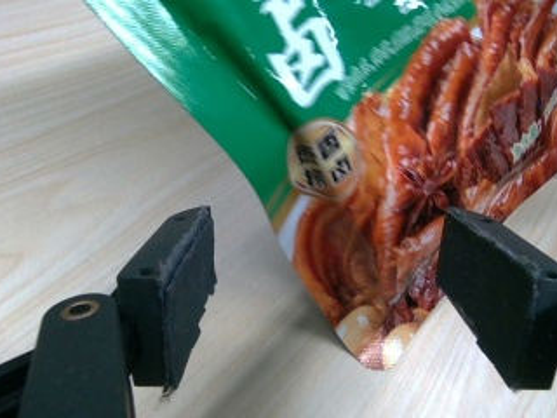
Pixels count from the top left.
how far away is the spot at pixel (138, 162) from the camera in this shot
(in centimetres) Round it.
The camera is 18 centimetres from the spot at pixel (138, 162).
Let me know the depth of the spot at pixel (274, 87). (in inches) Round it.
I'd estimate 4 inches.
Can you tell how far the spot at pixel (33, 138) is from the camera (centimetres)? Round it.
Maybe 18 centimetres.
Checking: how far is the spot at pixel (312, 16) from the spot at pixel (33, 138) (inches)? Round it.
Best guess: 6 inches.
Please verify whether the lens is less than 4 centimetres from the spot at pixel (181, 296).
No.
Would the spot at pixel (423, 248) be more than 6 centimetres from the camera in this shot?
Yes.
